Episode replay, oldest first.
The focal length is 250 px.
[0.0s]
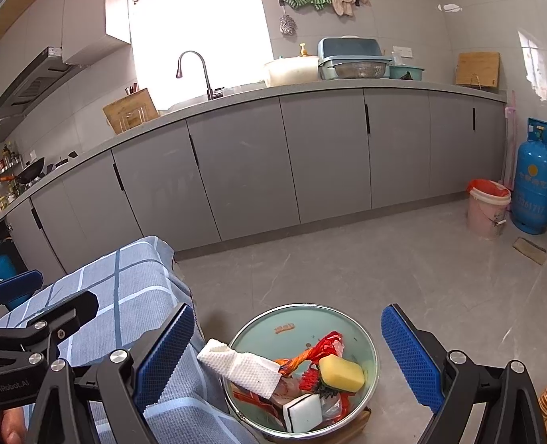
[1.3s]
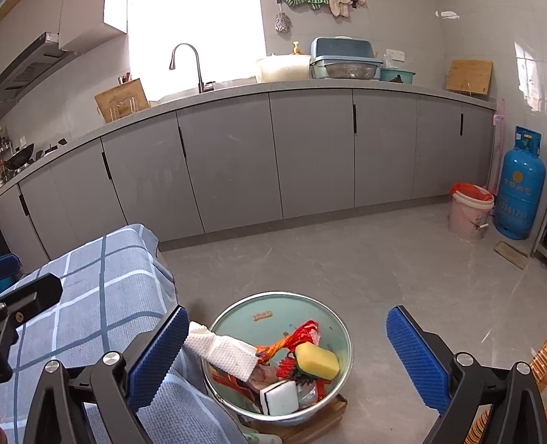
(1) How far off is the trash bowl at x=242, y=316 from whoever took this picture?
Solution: 15.7 in
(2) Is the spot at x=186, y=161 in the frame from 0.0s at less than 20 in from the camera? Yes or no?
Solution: no
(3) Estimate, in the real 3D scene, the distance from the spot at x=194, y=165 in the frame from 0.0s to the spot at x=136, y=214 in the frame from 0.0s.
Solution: 16.6 in
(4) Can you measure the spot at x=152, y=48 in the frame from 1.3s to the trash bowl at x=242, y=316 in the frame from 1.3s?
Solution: 69.2 in
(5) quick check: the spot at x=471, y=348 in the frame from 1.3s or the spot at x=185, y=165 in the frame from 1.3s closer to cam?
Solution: the spot at x=471, y=348 in the frame from 1.3s
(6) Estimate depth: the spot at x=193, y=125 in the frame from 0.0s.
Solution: 39.8 in
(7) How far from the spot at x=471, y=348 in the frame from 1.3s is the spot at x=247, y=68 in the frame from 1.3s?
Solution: 73.4 in
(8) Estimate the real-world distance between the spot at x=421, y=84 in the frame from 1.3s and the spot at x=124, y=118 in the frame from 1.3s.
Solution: 82.1 in
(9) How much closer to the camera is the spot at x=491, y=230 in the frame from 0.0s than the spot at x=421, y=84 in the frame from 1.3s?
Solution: 24.3 in
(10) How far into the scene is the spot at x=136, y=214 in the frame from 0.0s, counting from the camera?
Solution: 45.7 in
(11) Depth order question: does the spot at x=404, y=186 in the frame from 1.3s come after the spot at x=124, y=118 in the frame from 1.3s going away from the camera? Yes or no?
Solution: yes
